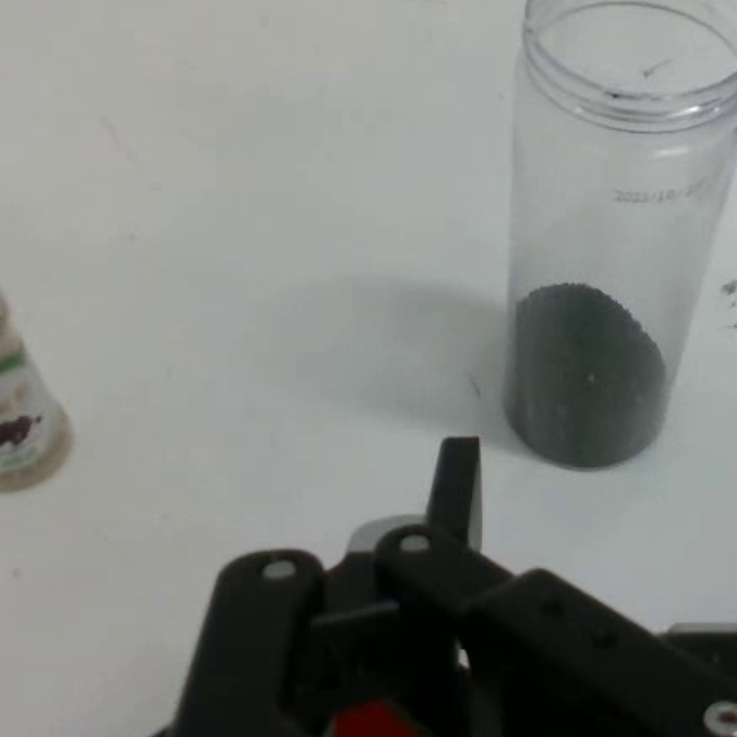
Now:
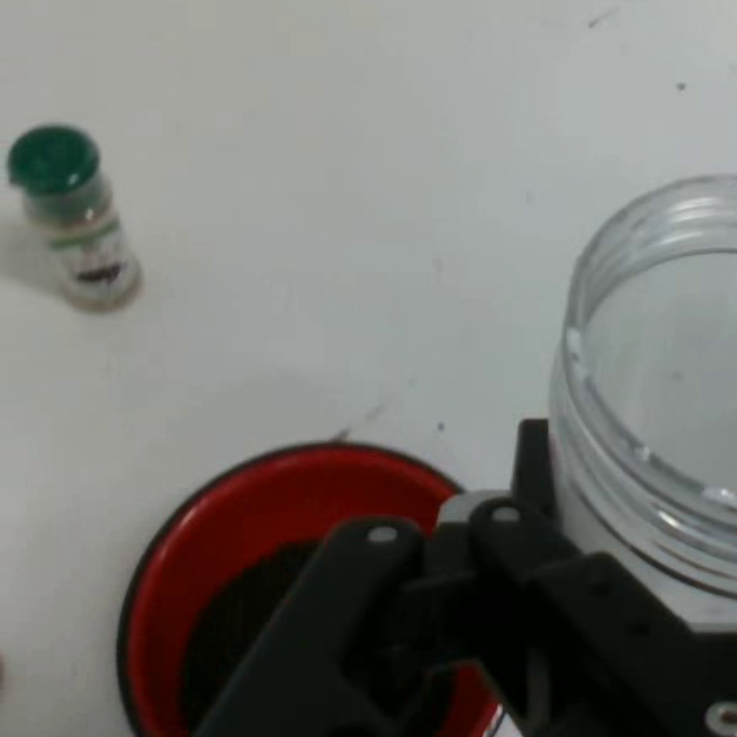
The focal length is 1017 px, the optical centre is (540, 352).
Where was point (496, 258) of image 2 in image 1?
hidden
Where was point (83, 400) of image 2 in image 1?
out of view
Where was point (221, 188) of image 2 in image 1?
[184, 309]
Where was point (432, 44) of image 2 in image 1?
[451, 118]
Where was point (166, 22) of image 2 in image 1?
[118, 119]
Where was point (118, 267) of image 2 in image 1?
[28, 422]
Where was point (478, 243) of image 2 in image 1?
hidden
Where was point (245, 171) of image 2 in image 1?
[215, 286]
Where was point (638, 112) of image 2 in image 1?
hidden
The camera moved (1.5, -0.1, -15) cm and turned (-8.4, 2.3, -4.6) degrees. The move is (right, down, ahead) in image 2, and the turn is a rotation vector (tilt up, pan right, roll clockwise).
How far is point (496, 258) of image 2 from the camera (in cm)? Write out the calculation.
Same point in image 1: hidden, so can't triangulate
Estimated depth ≈ 55.8 cm
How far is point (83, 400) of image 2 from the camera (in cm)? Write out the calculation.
Same point in image 1: out of view, so can't triangulate
Estimated depth ≈ 49.2 cm
